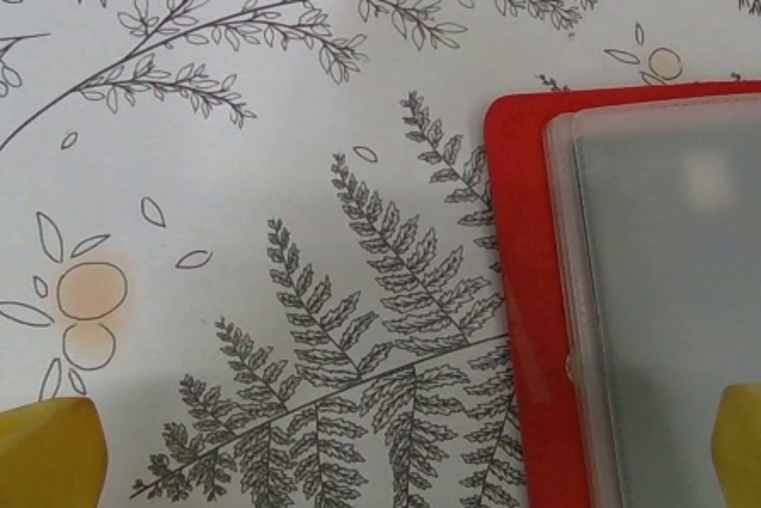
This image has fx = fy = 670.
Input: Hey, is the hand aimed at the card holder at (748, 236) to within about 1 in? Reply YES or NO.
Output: NO.
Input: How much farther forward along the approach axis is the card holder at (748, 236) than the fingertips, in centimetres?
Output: 4.9
